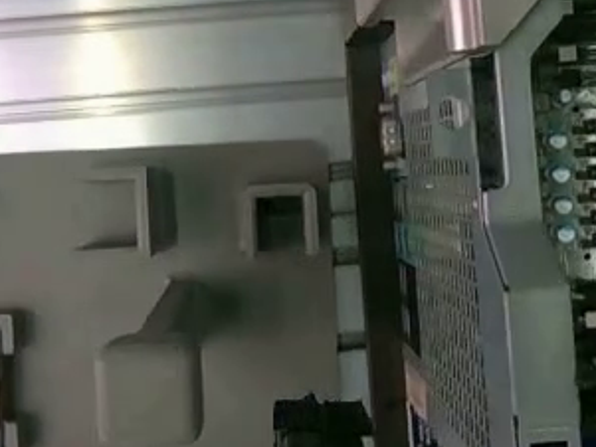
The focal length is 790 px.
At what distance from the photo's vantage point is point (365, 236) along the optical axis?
35.7 cm

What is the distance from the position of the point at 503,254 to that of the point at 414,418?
16.3 centimetres

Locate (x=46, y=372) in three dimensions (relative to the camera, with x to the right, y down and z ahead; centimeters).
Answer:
(-11.4, 6.7, 36.1)

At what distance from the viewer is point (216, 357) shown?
1.200ft

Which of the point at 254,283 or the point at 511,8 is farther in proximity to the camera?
the point at 254,283

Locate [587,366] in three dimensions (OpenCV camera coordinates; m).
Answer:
(0.129, 0.063, 0.361)

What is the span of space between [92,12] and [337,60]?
11.8 centimetres

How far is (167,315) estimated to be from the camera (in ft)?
0.901

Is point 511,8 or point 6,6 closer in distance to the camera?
point 511,8

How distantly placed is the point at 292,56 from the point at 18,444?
8.48 inches

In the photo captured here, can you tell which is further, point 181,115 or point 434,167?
point 181,115

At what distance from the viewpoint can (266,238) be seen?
35.5 centimetres

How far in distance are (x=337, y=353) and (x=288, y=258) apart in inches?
1.99

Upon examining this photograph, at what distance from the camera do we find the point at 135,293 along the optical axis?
36.1cm

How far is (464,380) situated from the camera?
259 mm

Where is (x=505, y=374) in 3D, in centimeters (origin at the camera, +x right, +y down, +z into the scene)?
(5.3, 3.8, 20.8)

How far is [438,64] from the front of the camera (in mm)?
245

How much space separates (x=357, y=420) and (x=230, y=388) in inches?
8.49

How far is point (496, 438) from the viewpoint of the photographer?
0.742ft

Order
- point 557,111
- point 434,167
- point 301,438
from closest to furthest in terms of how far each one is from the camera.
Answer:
1. point 301,438
2. point 434,167
3. point 557,111

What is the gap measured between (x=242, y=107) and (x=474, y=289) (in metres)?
0.166

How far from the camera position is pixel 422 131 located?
0.281 metres

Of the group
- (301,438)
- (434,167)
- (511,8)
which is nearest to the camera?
(301,438)
